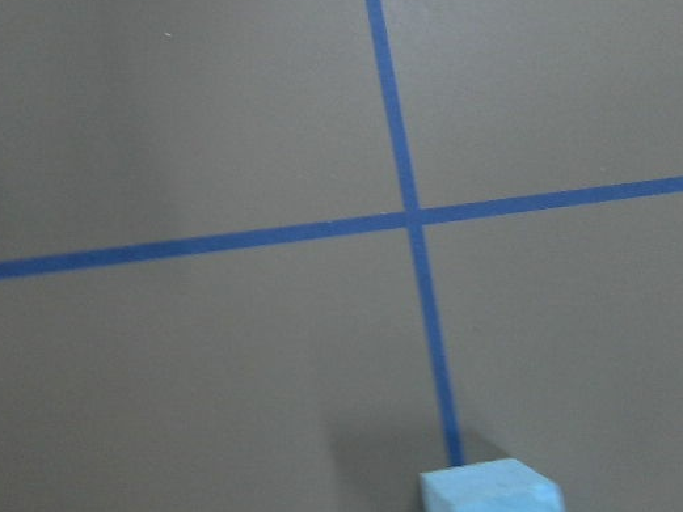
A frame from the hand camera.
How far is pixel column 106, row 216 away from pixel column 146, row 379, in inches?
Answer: Best guess: 3.7 inches.
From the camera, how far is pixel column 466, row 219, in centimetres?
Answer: Depth: 36.4 centimetres.
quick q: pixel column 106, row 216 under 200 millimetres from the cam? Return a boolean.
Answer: False
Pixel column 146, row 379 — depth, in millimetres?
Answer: 337 millimetres or so.
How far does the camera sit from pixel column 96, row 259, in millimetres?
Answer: About 335 millimetres.
